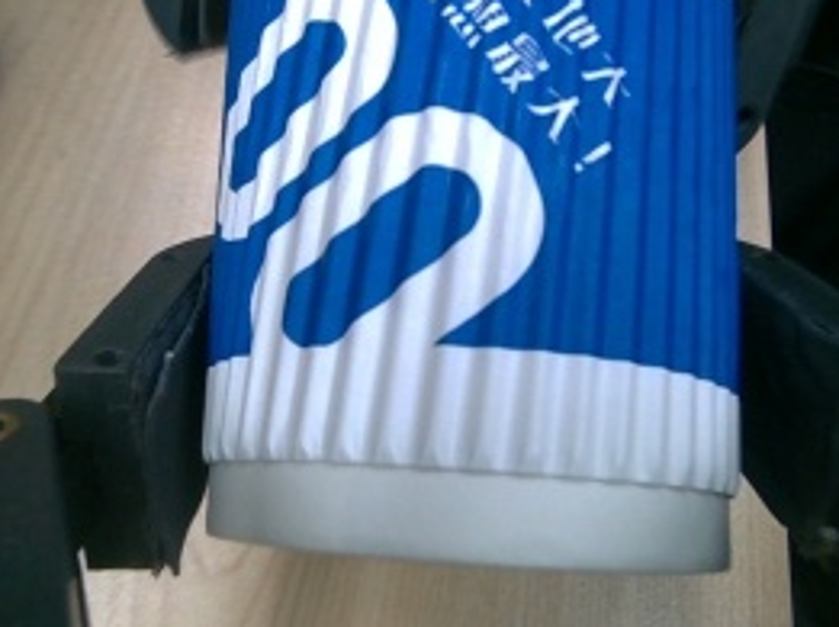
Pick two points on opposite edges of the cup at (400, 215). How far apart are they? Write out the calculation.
Actual size ~ 5.0 cm
Edges: (220, 215), (734, 215)
Size in the image = 734 - 220 = 514 px
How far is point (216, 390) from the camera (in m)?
0.066
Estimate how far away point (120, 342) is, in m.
0.068
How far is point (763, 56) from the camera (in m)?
0.102
